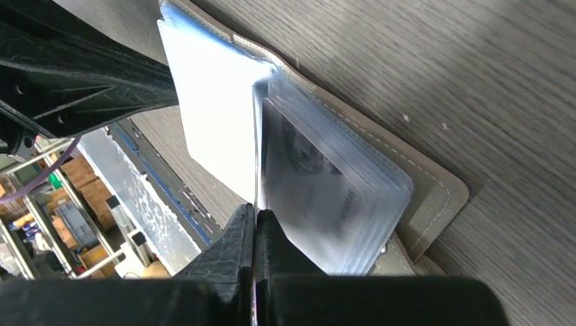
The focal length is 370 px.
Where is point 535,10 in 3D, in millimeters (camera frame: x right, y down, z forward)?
(48, -29, 74)

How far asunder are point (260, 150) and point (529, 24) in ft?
0.309

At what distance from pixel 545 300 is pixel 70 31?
0.215 meters

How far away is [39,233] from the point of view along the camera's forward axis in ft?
11.492

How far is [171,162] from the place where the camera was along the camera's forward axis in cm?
33.3

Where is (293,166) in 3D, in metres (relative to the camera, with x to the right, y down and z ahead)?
(0.002, 0.001, 0.139)

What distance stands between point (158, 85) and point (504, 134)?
0.160m

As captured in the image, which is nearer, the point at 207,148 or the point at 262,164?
the point at 262,164

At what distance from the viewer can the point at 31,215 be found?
11.874 ft

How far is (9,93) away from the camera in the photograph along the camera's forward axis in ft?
0.553

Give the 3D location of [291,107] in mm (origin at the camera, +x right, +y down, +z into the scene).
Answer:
(1, -19, 128)

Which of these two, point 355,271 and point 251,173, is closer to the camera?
point 355,271

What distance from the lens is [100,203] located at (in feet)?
12.754

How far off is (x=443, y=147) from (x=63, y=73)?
6.41 inches

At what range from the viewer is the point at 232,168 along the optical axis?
0.654 ft

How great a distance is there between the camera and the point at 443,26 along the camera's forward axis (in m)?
0.089

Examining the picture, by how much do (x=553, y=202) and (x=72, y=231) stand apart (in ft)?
13.553

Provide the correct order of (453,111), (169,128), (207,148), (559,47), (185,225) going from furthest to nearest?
(185,225) > (169,128) > (207,148) > (453,111) > (559,47)

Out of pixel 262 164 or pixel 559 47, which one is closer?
pixel 559 47

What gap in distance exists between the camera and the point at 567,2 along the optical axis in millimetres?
70

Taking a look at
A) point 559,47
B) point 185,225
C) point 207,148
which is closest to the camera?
point 559,47

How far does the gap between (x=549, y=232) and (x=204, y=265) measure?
0.086m

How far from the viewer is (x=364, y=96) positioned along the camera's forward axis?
0.118 metres
